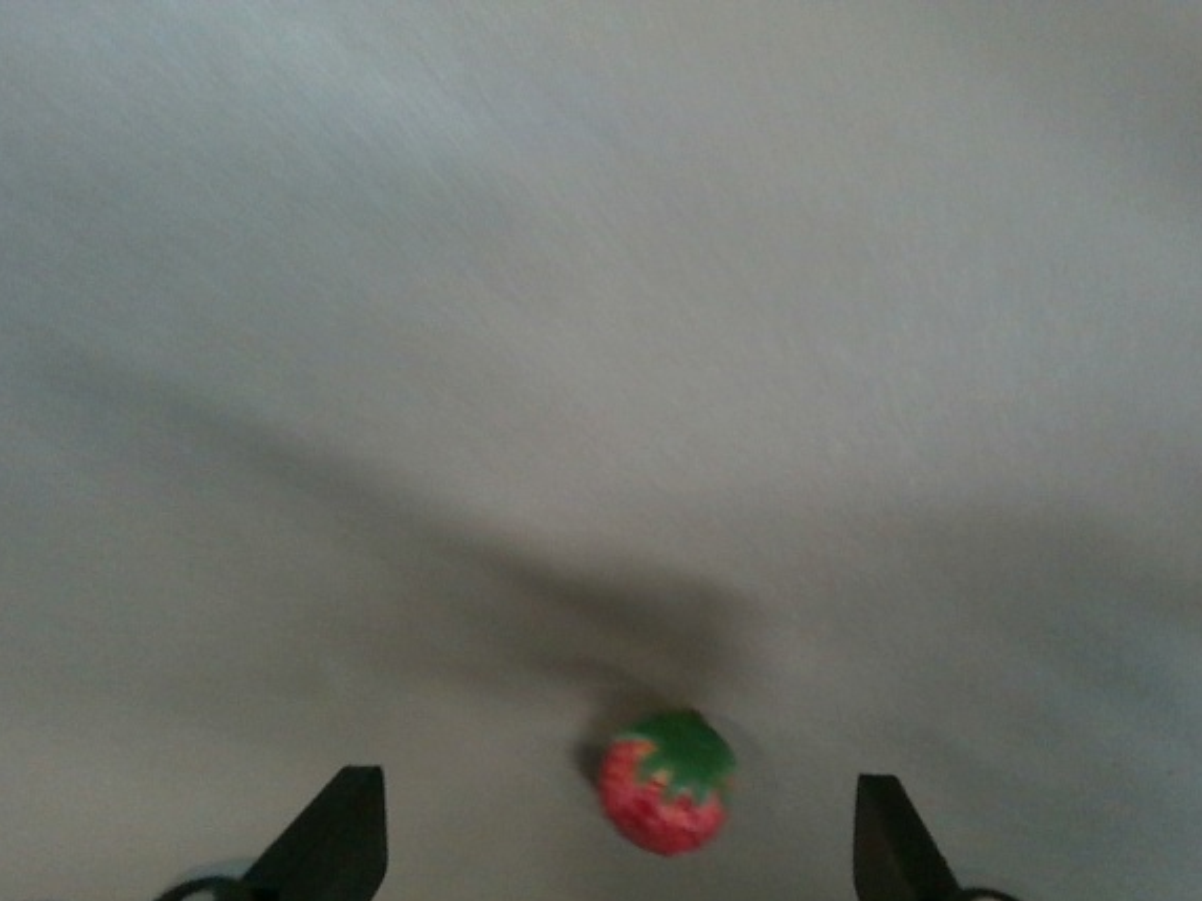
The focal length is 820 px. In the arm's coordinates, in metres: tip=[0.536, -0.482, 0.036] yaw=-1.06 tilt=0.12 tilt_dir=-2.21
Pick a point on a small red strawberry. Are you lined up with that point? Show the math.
Small red strawberry: pixel (669, 767)
Spot straight below the gripper: (622, 767)
Offset right in the picture ≈ 0.011 m
Offset up in the picture ≈ 0.001 m
Picture right, in the arm's axes = (cos(yaw), sin(yaw)) = (cos(-1.06), sin(-1.06)) = (0.489, -0.872)
Picture up, in the arm's axes = (-sin(yaw), cos(yaw)) = (0.872, 0.489)
Move = offset right × picture right + offset up × picture up = 0.011 × (0.489, -0.872) + 0.001 × (0.872, 0.489) = (0.006, -0.009) m
New position = tip + move = (0.536, -0.482) + (0.006, -0.009) = (0.542, -0.491) m
Distance to move = √(0.006² + (-0.009)²) = 0.011 m
Lined up (within 0.02 m)? 0.011 < 0.02, so yes
